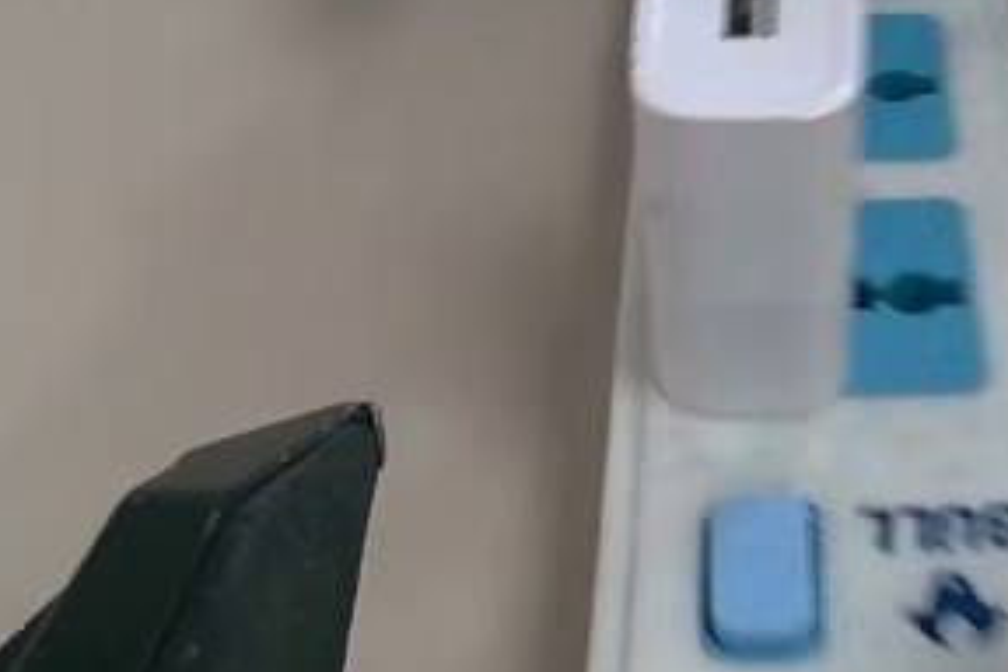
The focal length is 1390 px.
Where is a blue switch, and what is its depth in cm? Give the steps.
Location: (761, 540)
Edges: (763, 495), (763, 659)
Size in the image = 659 − 495 = 164 px
Physical size ≈ 1.8 cm
Distance from the camera = focal length × physical size ÷ size in the image = 1390 × 1.8 ÷ 164 = 15.3 cm
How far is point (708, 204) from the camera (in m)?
0.14
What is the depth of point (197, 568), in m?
0.07
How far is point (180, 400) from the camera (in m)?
0.21
